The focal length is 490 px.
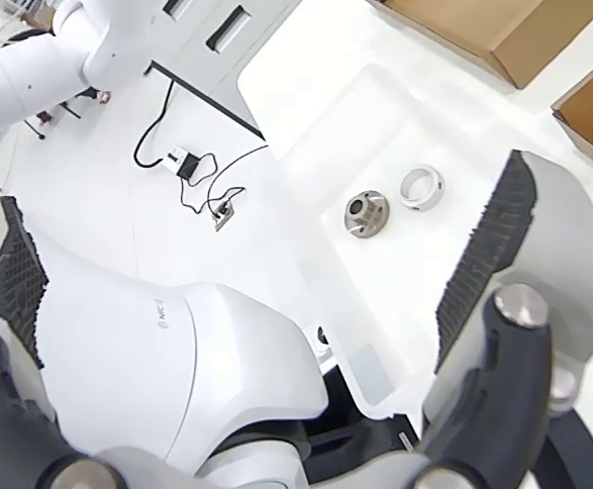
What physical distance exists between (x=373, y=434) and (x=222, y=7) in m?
0.85

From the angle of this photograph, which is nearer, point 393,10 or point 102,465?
point 102,465

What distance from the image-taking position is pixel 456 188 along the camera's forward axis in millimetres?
497

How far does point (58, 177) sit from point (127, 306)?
399.6cm

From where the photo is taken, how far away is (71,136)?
13.523ft

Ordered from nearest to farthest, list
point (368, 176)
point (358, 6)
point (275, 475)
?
point (275, 475) → point (368, 176) → point (358, 6)

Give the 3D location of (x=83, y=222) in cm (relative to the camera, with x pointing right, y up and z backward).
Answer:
(-153.0, 14.0, -334.6)

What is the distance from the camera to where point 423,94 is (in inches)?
22.49

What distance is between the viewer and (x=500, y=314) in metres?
0.08

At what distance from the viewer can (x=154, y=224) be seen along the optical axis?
2.67 meters

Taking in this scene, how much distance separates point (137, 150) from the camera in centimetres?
320.6

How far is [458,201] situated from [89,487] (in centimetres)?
47.4

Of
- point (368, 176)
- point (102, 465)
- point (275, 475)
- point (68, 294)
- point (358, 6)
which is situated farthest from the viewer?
point (358, 6)

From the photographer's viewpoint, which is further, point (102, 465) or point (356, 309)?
point (356, 309)

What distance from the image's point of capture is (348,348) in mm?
482

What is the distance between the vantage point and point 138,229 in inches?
109.41

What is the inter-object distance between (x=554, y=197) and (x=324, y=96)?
643 millimetres

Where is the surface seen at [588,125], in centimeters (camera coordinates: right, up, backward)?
(23.7, 9.5, -39.3)

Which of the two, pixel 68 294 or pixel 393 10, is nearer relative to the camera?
pixel 68 294

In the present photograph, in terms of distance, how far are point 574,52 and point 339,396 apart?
18.60 inches

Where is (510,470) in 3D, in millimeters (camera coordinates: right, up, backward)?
(28, -30, -68)

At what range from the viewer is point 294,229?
63.7 centimetres

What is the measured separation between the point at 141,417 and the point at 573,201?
439 mm
